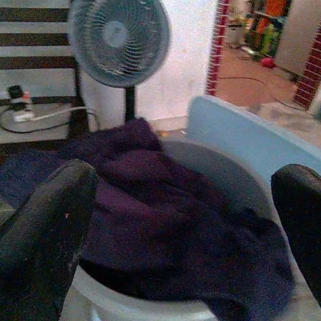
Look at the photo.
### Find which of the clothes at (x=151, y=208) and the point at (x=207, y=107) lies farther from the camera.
The point at (x=207, y=107) is more distant.

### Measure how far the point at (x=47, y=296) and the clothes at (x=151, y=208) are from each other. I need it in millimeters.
My estimate is 316 mm.

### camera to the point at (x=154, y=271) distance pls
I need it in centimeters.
The point at (x=154, y=271) sits about 34.1 cm away.

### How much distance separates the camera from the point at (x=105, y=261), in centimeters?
Looks like 32.0 cm.

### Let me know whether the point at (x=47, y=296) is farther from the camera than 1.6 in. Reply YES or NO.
YES

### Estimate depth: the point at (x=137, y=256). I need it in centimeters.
Maybe 34.0 cm.

